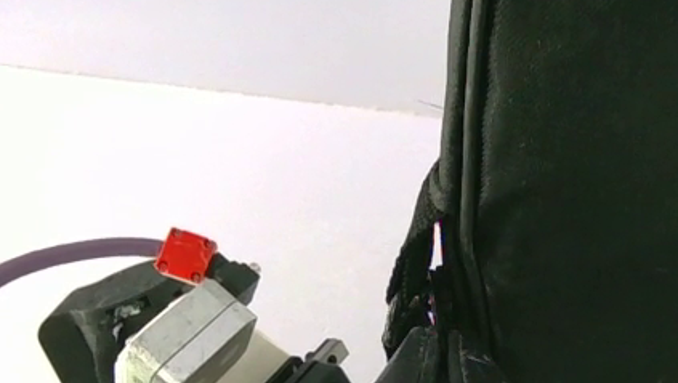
Looking through the camera, point x=367, y=263 is about 89.8 centimetres away.
Looking through the camera, point x=627, y=322 is about 15.0 centimetres away.
Measured from the camera, point x=162, y=133 is 95.3 centimetres away.
Seen from the camera, point x=88, y=194 lies at a depth of 91.6 centimetres.
Point x=250, y=4 is at a depth of 82.7 centimetres.
From where the picture was taken, point x=26, y=167 is about 92.5 centimetres away.
